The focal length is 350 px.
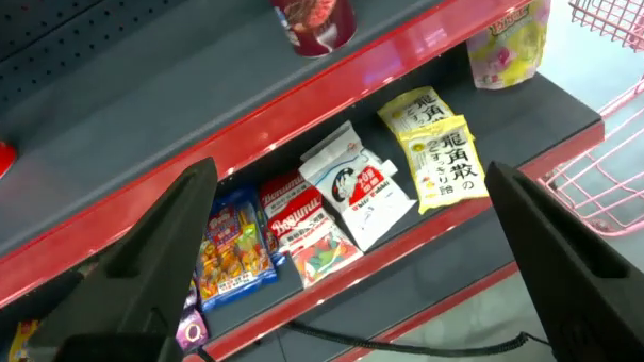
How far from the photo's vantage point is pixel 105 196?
1.089 ft

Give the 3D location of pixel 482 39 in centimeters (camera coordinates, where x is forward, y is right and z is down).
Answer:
(68.6, 31.5, -27.5)

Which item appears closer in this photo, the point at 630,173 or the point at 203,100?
the point at 203,100

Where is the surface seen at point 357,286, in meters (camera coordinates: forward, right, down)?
(1.018, 0.104, 0.311)

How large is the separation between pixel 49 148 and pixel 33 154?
25mm

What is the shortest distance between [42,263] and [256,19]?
33.6 cm

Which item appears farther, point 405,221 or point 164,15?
point 405,221

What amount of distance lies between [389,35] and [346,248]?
16.79 inches

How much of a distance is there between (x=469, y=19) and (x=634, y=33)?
464 mm

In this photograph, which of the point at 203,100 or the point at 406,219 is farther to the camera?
the point at 406,219

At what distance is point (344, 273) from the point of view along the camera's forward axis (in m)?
0.653

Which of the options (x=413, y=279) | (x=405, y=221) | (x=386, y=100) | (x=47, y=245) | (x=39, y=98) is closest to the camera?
(x=47, y=245)

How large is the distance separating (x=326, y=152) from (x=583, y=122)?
489 mm

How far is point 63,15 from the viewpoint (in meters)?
0.481

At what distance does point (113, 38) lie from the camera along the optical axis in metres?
0.517

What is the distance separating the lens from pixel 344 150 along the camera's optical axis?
72.6cm

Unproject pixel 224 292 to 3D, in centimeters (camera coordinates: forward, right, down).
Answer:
(67.7, -18.8, 21.6)

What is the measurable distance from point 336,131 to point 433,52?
1.519ft

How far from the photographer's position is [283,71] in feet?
1.084

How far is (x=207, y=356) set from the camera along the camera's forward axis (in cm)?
67.7

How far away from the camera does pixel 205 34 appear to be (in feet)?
1.428

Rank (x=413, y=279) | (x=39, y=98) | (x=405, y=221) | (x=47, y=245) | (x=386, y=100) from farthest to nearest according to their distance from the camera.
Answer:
(x=413, y=279)
(x=386, y=100)
(x=405, y=221)
(x=39, y=98)
(x=47, y=245)

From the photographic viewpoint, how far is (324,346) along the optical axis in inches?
38.40
